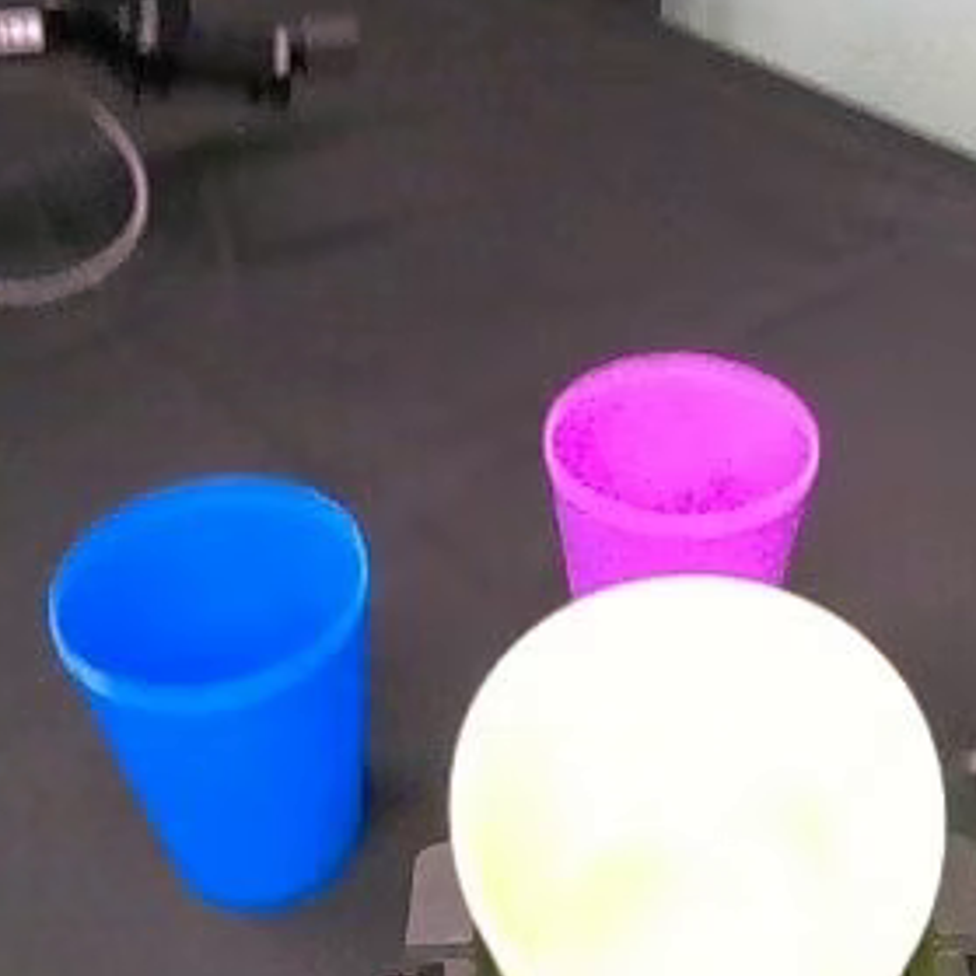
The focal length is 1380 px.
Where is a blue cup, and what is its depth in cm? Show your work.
Location: (211, 606)
Endpoints: (209, 481), (209, 900)
Size in the image = 900 − 481 = 419 px
Real size ≈ 9.4 cm
Distance = focal length × real size / size in the image = 1380 × 9.4 / 419 = 31.0 cm
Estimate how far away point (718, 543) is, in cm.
30.0
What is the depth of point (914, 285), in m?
0.54
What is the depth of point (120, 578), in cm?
29.6
